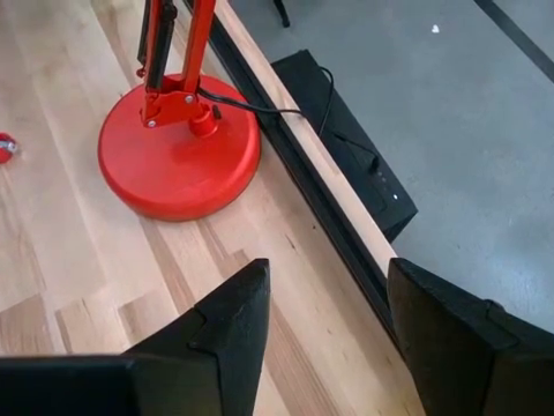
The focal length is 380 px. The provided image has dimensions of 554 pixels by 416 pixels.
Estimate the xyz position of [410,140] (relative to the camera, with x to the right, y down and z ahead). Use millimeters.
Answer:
(484, -245, 1326)

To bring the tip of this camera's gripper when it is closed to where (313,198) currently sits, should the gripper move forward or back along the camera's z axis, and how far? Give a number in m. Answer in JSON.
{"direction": "forward", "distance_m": 0.228}

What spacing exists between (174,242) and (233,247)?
0.053 meters

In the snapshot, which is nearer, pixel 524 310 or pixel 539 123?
pixel 524 310

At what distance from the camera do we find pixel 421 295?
3.20 inches

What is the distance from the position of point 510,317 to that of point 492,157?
142.8 cm

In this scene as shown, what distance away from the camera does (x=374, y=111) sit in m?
1.379

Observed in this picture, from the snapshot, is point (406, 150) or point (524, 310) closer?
point (524, 310)

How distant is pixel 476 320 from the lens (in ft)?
0.217

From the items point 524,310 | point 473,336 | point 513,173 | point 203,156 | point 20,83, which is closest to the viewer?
point 473,336

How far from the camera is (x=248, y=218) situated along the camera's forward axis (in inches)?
13.37

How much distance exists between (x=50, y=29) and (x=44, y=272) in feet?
0.920

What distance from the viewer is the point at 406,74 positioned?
56.40 inches

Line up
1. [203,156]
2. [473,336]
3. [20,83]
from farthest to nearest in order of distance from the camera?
[20,83], [203,156], [473,336]

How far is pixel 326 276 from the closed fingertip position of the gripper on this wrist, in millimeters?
214

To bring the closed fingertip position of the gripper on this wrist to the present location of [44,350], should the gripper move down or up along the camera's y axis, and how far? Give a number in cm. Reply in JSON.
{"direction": "down", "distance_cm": 9.5}

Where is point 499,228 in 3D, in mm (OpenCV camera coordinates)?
(736, 67, 1189)

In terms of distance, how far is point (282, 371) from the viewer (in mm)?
292

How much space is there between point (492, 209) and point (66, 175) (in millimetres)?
1256

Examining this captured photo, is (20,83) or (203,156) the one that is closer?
(203,156)

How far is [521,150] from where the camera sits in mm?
1285

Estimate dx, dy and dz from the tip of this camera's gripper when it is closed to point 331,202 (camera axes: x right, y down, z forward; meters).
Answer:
(0.032, -0.023, 0.223)

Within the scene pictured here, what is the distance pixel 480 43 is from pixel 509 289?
99.9 centimetres

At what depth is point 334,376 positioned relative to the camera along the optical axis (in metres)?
0.289

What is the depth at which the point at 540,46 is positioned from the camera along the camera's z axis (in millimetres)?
1448

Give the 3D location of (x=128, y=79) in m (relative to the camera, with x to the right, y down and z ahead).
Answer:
(-0.156, -0.136, 0.402)

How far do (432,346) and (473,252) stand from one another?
1249mm
